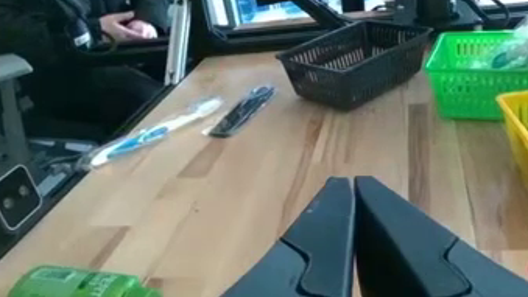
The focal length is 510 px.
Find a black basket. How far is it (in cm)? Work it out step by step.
Pixel: (388, 52)
Edge pixels: (294, 90), (429, 33)
Size in pixels = sqrt((429 - 294)**2 + (90 - 33)**2) = 147 px
Real size ~ 17.4 cm
Depth = focal length * real size / size in pixels = 510 * 17.4 / 147 = 60.4 cm
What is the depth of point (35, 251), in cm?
40.4
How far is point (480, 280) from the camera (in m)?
0.06
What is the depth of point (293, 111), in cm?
58.2
